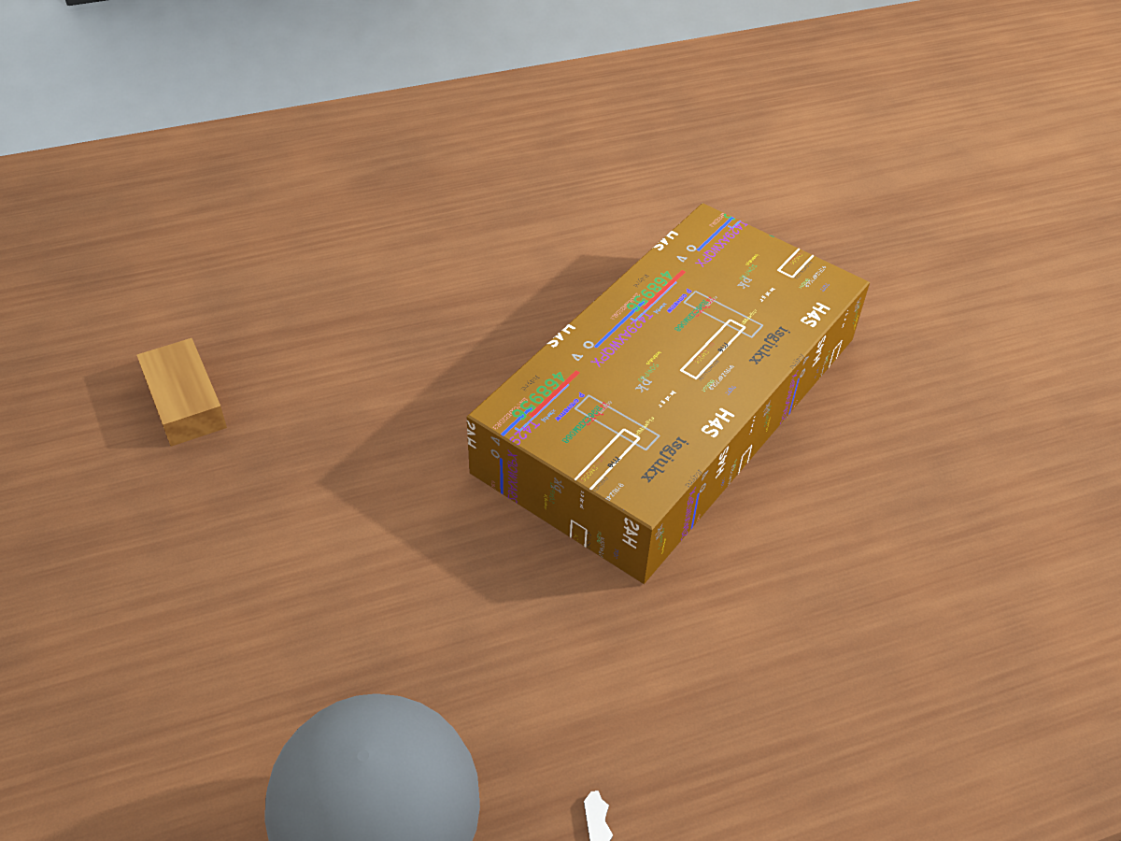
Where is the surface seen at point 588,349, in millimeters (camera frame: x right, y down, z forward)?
(12, -30, 495)

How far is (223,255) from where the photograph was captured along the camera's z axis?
585 mm

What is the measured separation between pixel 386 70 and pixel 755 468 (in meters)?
1.87

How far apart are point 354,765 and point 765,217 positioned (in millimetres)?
385

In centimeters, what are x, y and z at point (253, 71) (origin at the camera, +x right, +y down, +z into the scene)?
(-57.4, -65.2, 217.9)

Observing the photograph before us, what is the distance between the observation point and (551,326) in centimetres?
55.8

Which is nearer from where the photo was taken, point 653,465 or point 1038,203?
point 653,465

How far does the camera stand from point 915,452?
512 millimetres

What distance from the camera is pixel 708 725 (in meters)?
0.42

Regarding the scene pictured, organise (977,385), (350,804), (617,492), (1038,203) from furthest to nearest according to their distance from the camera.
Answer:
(1038,203) → (977,385) → (617,492) → (350,804)

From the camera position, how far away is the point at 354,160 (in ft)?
2.10

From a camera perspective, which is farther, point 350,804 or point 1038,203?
point 1038,203

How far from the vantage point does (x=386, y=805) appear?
0.34 metres

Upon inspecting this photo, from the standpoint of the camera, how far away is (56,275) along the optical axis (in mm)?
572

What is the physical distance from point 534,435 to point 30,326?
259 millimetres

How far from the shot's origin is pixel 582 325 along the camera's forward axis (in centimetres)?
50.4

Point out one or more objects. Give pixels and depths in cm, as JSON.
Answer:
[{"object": "box", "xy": [664, 388], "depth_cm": 48.1}]

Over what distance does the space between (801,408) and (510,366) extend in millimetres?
134
